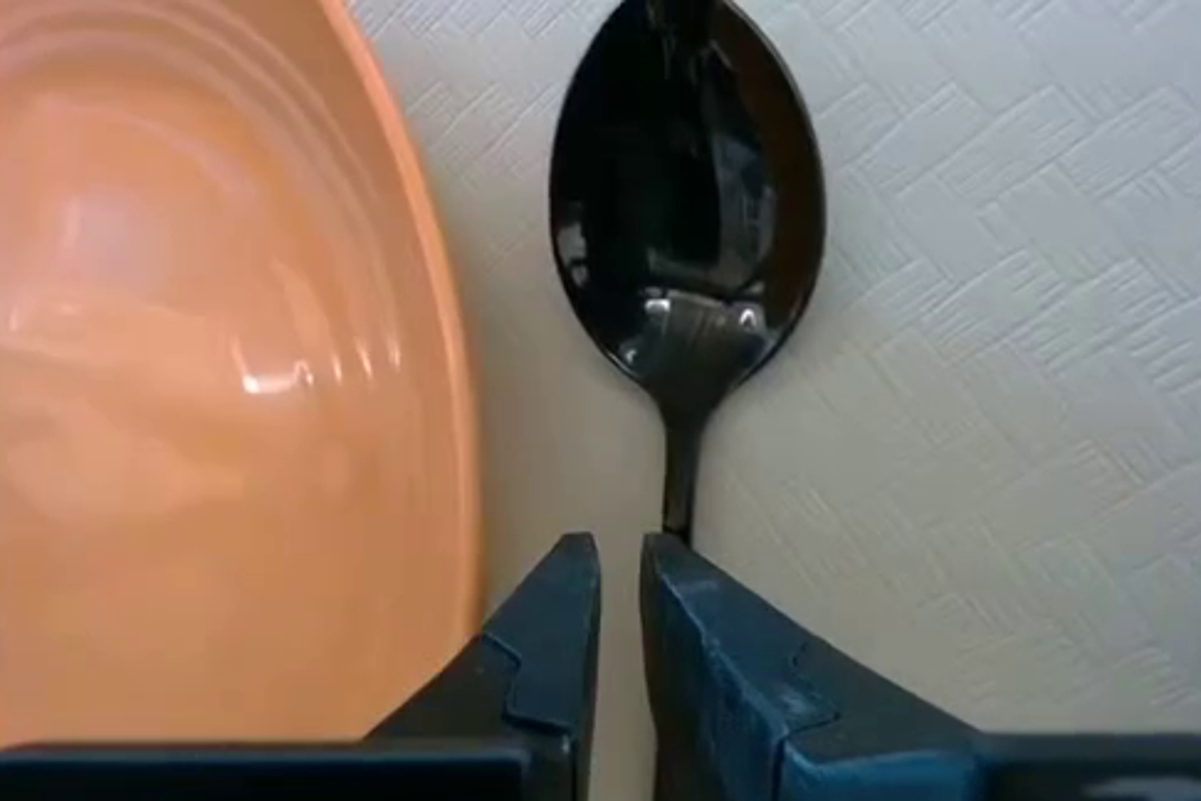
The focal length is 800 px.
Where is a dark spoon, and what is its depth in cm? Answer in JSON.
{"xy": [685, 161], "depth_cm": 11.3}
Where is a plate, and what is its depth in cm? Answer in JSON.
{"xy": [124, 441], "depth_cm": 16.2}
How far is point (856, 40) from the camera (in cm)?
11.3
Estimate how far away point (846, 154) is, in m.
0.113
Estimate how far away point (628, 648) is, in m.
0.132
